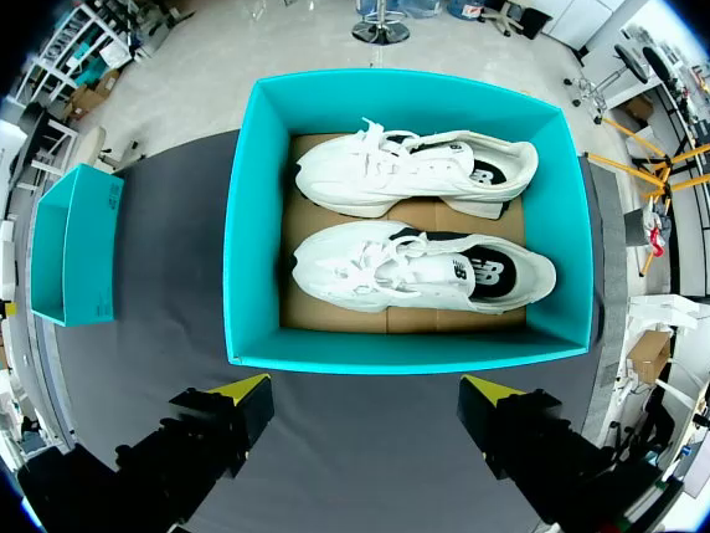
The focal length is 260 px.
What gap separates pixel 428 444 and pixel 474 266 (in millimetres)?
278

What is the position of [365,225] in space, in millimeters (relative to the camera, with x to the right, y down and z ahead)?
(12, -46, 291)

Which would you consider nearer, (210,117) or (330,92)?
(330,92)

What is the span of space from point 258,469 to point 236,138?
0.564 meters

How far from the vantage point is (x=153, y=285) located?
1.176 feet

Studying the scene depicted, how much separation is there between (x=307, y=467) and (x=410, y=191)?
0.435m

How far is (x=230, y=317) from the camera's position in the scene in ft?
0.677

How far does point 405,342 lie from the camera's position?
0.936ft

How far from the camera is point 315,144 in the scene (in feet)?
1.151

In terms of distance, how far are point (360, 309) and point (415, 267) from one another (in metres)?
0.079

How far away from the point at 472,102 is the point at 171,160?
495mm

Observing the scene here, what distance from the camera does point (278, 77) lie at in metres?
0.221

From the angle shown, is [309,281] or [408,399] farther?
[408,399]

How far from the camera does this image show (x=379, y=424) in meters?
0.329

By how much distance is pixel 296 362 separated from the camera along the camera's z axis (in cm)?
20.4

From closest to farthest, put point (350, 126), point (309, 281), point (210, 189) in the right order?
point (309, 281) → point (350, 126) → point (210, 189)

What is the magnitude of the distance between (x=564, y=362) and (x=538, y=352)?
225 mm

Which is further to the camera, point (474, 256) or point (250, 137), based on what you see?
point (474, 256)

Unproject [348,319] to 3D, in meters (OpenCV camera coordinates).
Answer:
(-0.009, 0.069, 0.335)

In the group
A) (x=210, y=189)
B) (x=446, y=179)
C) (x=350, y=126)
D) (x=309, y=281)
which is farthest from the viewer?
(x=210, y=189)

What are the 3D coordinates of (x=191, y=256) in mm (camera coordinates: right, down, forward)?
(-259, -20, 356)

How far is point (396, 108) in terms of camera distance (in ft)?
0.918

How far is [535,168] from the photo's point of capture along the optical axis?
8.66 inches
